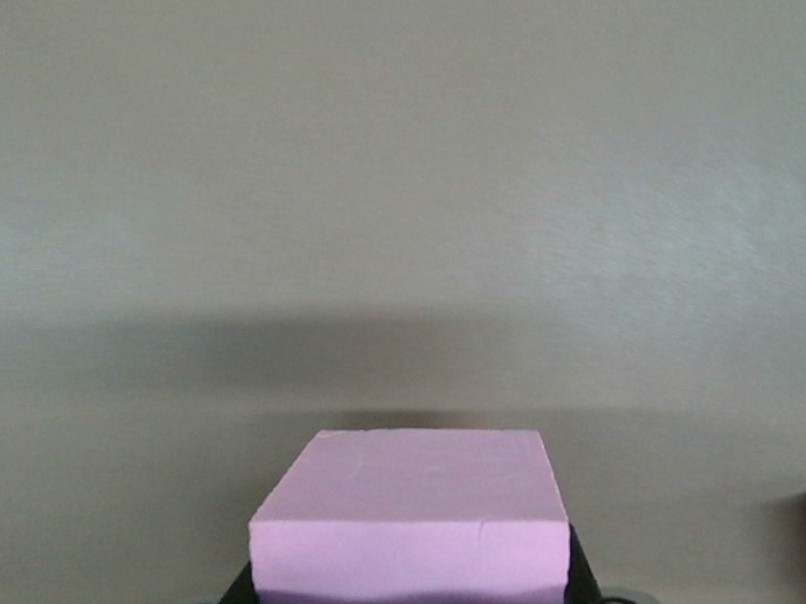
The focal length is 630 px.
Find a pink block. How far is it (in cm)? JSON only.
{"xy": [407, 548], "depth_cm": 11.8}
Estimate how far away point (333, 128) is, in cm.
24.3
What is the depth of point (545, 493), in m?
0.13
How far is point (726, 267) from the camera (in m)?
0.24
